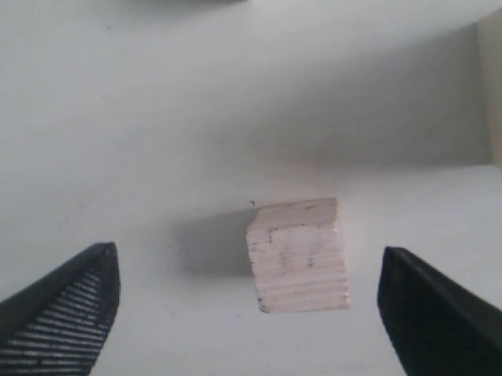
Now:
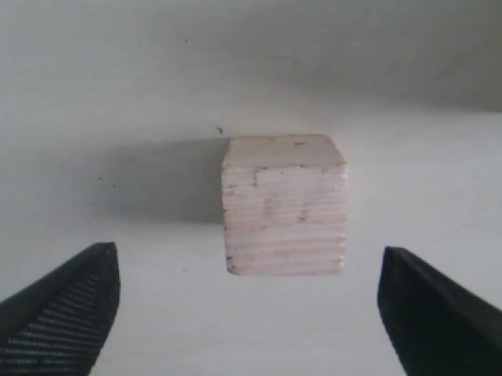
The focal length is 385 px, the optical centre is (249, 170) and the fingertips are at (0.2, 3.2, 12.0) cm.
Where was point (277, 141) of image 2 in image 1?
[293, 207]
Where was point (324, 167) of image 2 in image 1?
[319, 224]
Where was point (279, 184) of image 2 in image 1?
[288, 240]
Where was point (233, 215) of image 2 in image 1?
[258, 266]
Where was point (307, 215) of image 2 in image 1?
[313, 262]
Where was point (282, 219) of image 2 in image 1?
[295, 266]
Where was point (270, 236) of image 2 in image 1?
[288, 280]
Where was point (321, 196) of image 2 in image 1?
[321, 246]
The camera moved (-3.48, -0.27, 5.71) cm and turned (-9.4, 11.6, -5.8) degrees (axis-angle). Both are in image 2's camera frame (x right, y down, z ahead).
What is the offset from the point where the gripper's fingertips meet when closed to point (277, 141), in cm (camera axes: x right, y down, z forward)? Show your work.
Match in image 1: (293, 207)
Lens distortion: small
Corrected for the turn = (293, 207) rotated by (9.4, -11.6, 5.8) degrees = (214, 144)
Disparity in x = 214 - 277 = -63 px
Pixels from centre = 214 - 249 = -35 px
Depth = (focal length * move right - pixels from centre * move ahead) / disparity = (385 * (-3.48) - (-35) * 5.71) / (-63) = (-1339.8 - (-199.85)) / (-63) = -1139.95 / (-63) = 18.1 cm
Right of the camera = (x - centre x) * depth / focal length = (277 - 249) * 18.1 / 385 = 1.3 cm
Down from the camera = (y - centre y) * depth / focal length = (141 - 170) * 18.1 / 385 = -1.4 cm
Offset = (right, down, depth) - fingertips = (1.3, -1.4, 18.1) - (0.2, 3.2, 12.0) = (1.1, -4.6, 6.1) cm
Between the fingers? no
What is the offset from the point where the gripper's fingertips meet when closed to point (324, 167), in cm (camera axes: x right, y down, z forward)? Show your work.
Match in image 1: (319, 224)
Lens distortion: small
Corrected for the turn = (319, 224) rotated by (9.4, -11.6, 5.8) degrees = (237, 163)
Disparity in x = 237 - 324 = -87 px
Pixels from centre = 237 - 249 = -12 px
Depth = (focal length * move right - pixels from centre * move ahead) / disparity = (385 * (-3.48) - (-12) * 5.71) / (-87) = (-1339.8 - (-68.52)) / (-87) = -1271.28 / (-87) = 14.6 cm
Right of the camera = (x - centre x) * depth / focal length = (324 - 249) * 14.6 / 385 = 2.8 cm
Down from the camera = (y - centre y) * depth / focal length = (167 - 170) * 14.6 / 385 = -0.1 cm
Offset = (right, down, depth) - fingertips = (2.8, -0.1, 14.6) - (0.2, 3.2, 12.0) = (2.6, -3.3, 2.6) cm
Between the fingers? no
